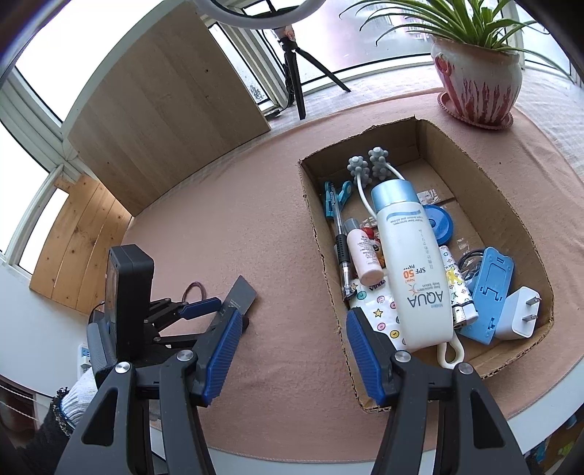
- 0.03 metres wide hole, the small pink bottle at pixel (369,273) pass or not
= Yep.
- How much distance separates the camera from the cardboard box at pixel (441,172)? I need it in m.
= 0.209
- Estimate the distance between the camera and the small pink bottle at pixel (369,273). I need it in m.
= 0.160
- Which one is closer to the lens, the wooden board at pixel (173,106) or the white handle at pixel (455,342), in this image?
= white handle
